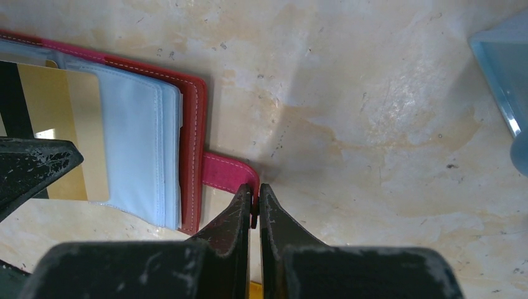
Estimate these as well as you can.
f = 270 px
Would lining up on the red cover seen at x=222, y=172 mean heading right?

no

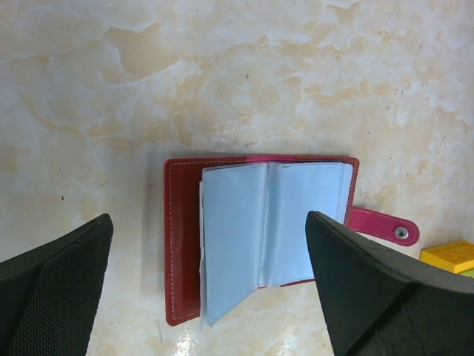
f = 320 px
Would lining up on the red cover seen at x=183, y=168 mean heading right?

no

